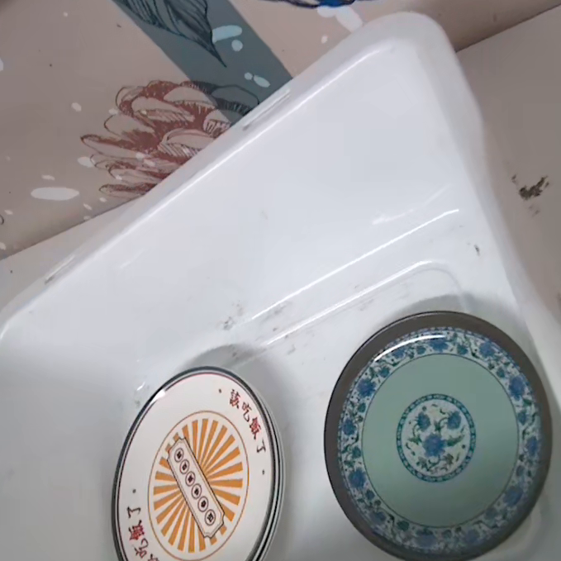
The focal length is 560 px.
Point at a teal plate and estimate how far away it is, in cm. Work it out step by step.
Position in the image: (436, 421)
Edges: (325, 437), (548, 437)
Span in pixels = 548 - 325 = 223 px
Physical span: about 14.6 cm
Distance = focal length * physical span / span in pixels = 560 * 14.6 / 223 = 36.7 cm
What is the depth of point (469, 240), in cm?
39.6
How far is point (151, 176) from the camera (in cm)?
66.6
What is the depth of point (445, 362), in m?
0.375
